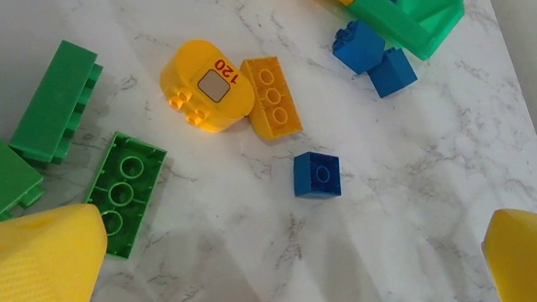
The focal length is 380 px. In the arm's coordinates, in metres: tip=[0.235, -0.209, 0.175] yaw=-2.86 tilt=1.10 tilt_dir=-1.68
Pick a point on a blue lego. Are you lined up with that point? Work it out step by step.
Blue lego: at (317, 170)
Where the gripper would land if it went straight down: (130, 256)
Error right in the image: about 0.127 m
Error up in the image: about 0.071 m
Image right, in the arm's axes = (cos(yaw), sin(yaw)) = (cos(-2.86), sin(-2.86)) = (-0.961, -0.278)
Image up, in the arm's axes = (-sin(yaw), cos(yaw)) = (0.278, -0.961)
Move = error right * image right + error up * image up = 0.127 * (-0.961, -0.278) + 0.071 * (0.278, -0.961) = (-0.102, -0.104) m
Target = tip + move = (0.235, -0.209) + (-0.102, -0.104) = (0.133, -0.313) m
Length of the move = sqrt((-0.102)^2 + (-0.104)^2) = 0.146 m
Lined up (within 0.02 m)? 0.146 >= 0.02, so no
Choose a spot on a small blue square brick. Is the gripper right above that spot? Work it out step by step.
Small blue square brick: at (391, 76)
Where the gripper would land if it went straight down: (130, 256)
Error right in the image: about 0.220 m
Error up in the image: about 0.185 m
Image right, in the arm's axes = (cos(yaw), sin(yaw)) = (cos(-2.86), sin(-2.86)) = (-0.961, -0.278)
Image up, in the arm's axes = (-sin(yaw), cos(yaw)) = (0.278, -0.961)
Move = error right * image right + error up * image up = 0.220 * (-0.961, -0.278) + 0.185 * (0.278, -0.961) = (-0.160, -0.239) m
Target = tip + move = (0.235, -0.209) + (-0.160, -0.239) = (0.075, -0.448) m
Length of the move = sqrt((-0.160)^2 + (-0.239)^2) = 0.288 m
Lined up (within 0.02 m)? 0.288 >= 0.02, so no
